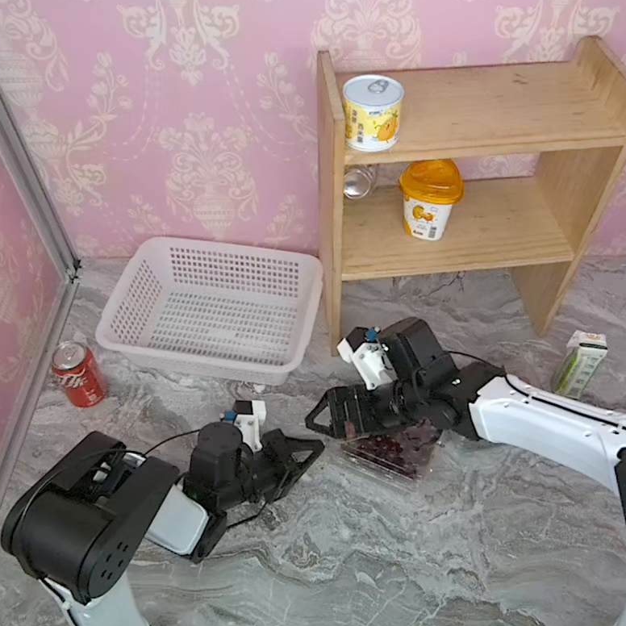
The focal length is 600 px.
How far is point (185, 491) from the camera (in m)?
0.763
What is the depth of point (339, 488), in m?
0.927
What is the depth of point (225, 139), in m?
1.051
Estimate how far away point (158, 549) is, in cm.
86.9
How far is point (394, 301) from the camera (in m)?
1.170
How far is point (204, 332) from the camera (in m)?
1.109
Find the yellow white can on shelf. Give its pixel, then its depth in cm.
(373, 118), 72.4 cm
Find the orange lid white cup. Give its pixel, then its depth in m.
(429, 189), 0.894 m
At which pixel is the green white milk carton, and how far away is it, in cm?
(586, 351), 92.6 cm
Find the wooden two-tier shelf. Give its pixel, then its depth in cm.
(452, 171), 91.0 cm
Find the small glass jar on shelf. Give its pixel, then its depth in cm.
(358, 179), 96.4 cm
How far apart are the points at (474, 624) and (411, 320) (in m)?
0.426
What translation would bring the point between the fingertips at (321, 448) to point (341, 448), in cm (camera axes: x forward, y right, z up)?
3.7, 3.2, -0.9
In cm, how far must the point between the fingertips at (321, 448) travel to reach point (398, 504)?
14.5
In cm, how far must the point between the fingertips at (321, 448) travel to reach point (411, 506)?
16.2
